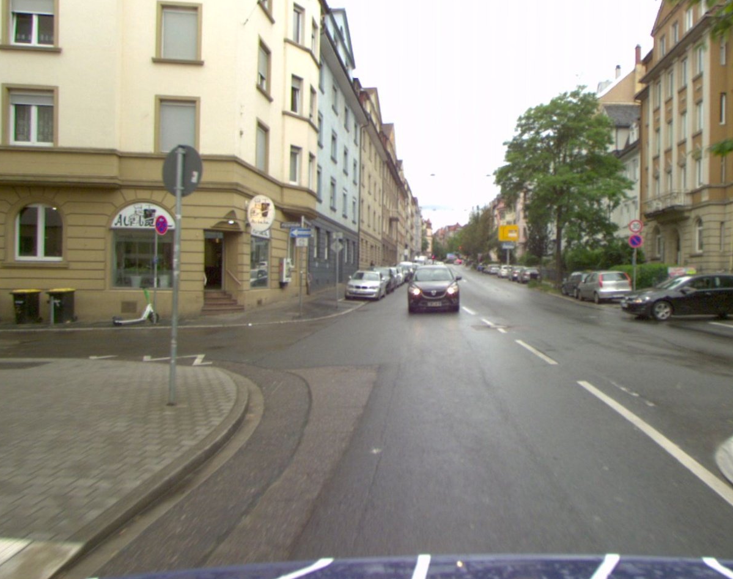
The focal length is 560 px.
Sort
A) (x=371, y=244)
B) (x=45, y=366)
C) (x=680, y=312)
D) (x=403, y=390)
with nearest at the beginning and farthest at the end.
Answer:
(x=403, y=390) < (x=45, y=366) < (x=680, y=312) < (x=371, y=244)

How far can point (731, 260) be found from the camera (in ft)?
88.9

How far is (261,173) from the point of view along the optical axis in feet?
70.5

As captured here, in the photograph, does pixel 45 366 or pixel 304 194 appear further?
pixel 304 194

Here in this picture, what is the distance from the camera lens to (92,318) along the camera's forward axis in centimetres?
1912

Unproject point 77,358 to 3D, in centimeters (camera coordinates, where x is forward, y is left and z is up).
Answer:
(1228, 586, -141)

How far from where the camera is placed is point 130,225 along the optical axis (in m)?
19.1

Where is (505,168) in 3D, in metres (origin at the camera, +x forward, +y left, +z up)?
(33.92, -8.92, 7.59)

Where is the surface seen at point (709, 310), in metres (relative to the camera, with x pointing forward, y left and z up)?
(15.79, -10.44, -0.65)

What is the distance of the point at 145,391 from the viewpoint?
8.09m

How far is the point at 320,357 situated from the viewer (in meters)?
11.2

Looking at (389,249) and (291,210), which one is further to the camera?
(389,249)

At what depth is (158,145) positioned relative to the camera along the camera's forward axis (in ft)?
62.3

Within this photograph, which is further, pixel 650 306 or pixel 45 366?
pixel 650 306

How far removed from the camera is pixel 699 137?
95.8 feet

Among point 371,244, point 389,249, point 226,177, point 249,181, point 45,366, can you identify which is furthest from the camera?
point 389,249

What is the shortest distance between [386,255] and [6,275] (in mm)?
50602

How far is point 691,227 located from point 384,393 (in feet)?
96.3

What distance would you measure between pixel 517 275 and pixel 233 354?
44296 mm

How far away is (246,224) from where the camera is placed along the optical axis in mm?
20169

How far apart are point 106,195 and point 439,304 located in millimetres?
11557

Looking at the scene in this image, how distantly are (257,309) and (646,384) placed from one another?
15.7 metres

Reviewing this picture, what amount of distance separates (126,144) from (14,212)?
409cm
